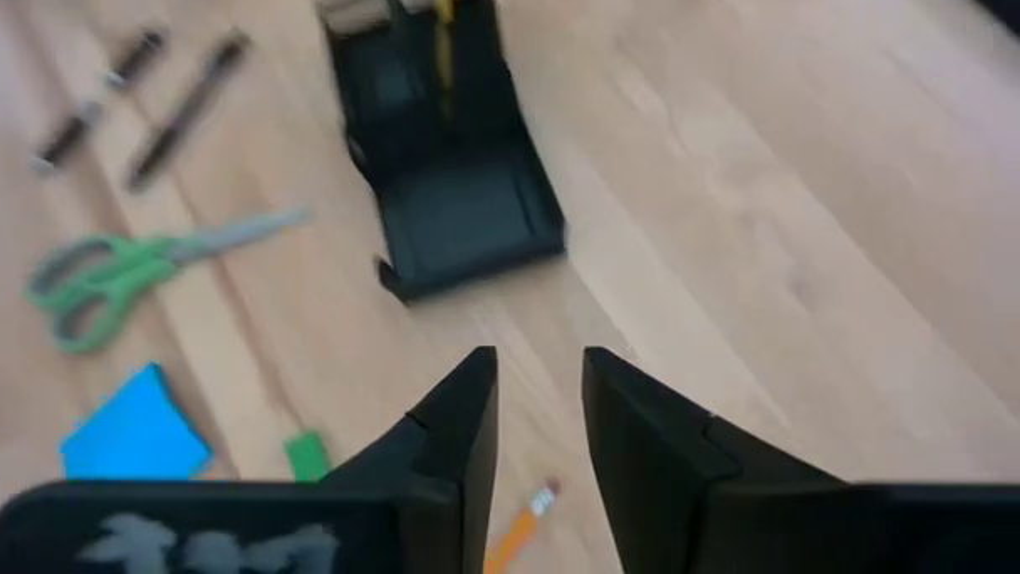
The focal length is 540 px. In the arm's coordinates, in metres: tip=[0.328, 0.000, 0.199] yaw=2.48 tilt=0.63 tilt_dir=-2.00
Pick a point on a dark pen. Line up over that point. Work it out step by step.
Dark pen: at (223, 59)
Spot straight below the gripper: (565, 397)
Offset right in the image ~ -0.238 m
Offset up in the image ~ 0.242 m
Image right, in the arm's axes = (cos(yaw), sin(yaw)) = (cos(2.48), sin(2.48)) = (-0.789, 0.614)
Image up, in the arm's axes = (-sin(yaw), cos(yaw)) = (-0.614, -0.789)
Move = offset right * image right + offset up * image up = -0.238 * (-0.789, 0.614) + 0.242 * (-0.614, -0.789) = (0.039, -0.337) m
Target = tip + move = (0.328, 0.000) + (0.039, -0.337) = (0.367, -0.337) m
Length of the move = sqrt(0.039**2 + (-0.337)**2) = 0.339 m
Lined up to begin with (within 0.02 m)? 0.339 >= 0.02, so no
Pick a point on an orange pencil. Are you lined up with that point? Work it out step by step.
Orange pencil: at (525, 522)
Spot straight below the gripper: (565, 397)
Offset right in the image ~ -0.023 m
Offset up in the image ~ -0.066 m
Image right, in the arm's axes = (cos(yaw), sin(yaw)) = (cos(2.48), sin(2.48)) = (-0.789, 0.614)
Image up, in the arm's axes = (-sin(yaw), cos(yaw)) = (-0.614, -0.789)
Move = offset right * image right + offset up * image up = -0.023 * (-0.789, 0.614) + (-0.066) * (-0.614, -0.789) = (0.059, 0.038) m
Target = tip + move = (0.328, 0.000) + (0.059, 0.038) = (0.387, 0.038) m
Length of the move = sqrt(0.059**2 + 0.038**2) = 0.070 m
Lined up (within 0.02 m)? 0.070 >= 0.02, so no
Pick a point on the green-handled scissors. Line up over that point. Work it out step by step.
Green-handled scissors: at (98, 274)
Spot straight below the gripper: (565, 397)
Offset right in the image ~ -0.304 m
Offset up in the image ~ 0.081 m
Image right, in the arm's axes = (cos(yaw), sin(yaw)) = (cos(2.48), sin(2.48)) = (-0.789, 0.614)
Image up, in the arm's axes = (-sin(yaw), cos(yaw)) = (-0.614, -0.789)
Move = offset right * image right + offset up * image up = -0.304 * (-0.789, 0.614) + 0.081 * (-0.614, -0.789) = (0.190, -0.251) m
Target = tip + move = (0.328, 0.000) + (0.190, -0.251) = (0.518, -0.251) m
Length of the move = sqrt(0.190**2 + (-0.251)**2) = 0.315 m
Lined up to begin with (within 0.02 m)? 0.315 >= 0.02, so no
